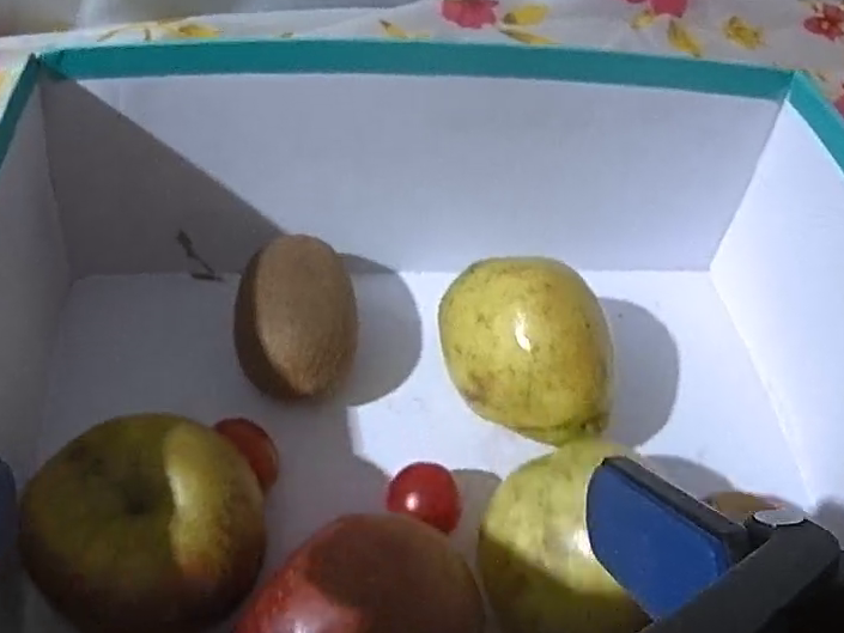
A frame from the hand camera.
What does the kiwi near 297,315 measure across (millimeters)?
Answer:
about 43 mm
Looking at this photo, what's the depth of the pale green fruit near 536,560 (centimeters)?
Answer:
about 23 cm
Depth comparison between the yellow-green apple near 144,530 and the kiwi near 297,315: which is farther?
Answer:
the kiwi
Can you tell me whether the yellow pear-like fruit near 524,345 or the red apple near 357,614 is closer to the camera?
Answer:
the red apple
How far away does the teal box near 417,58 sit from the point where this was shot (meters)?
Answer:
about 0.30 m
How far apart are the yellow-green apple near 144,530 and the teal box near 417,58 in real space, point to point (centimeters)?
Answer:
about 18 cm
